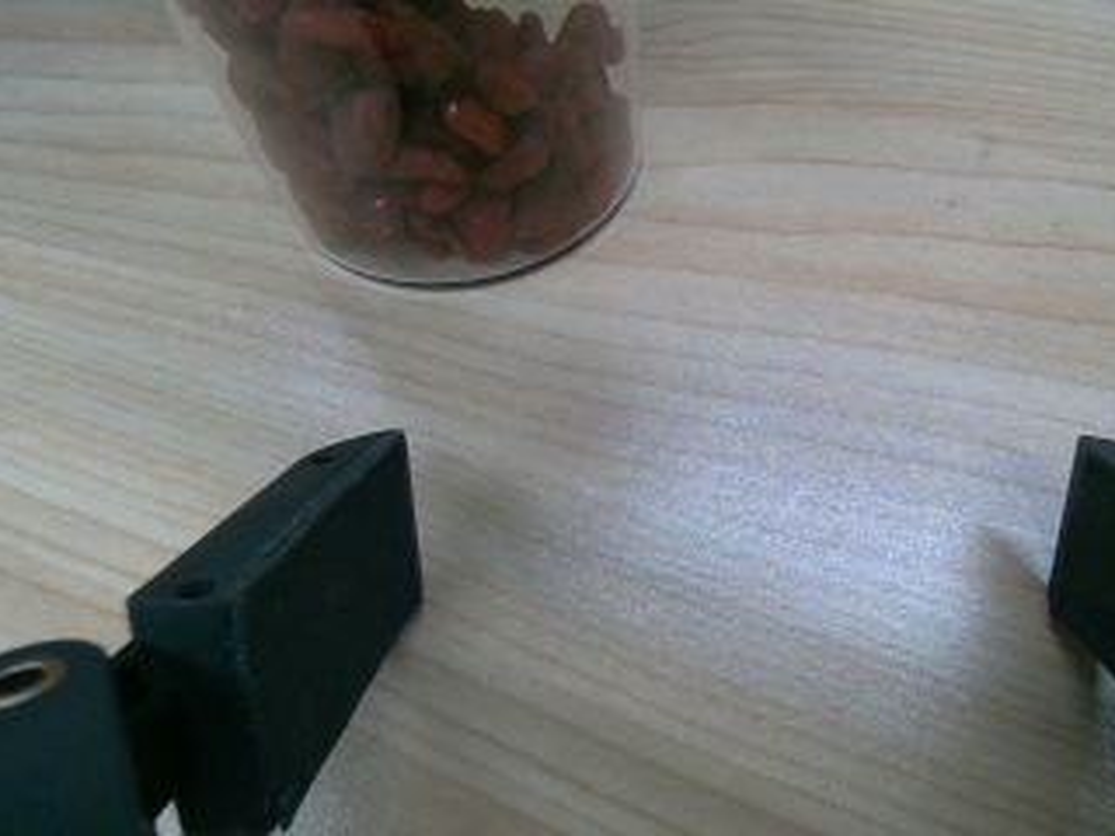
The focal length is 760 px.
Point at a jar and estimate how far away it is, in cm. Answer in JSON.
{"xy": [437, 116], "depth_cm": 9.9}
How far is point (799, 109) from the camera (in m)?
0.14
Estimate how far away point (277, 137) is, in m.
0.10
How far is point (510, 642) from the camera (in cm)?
9.6
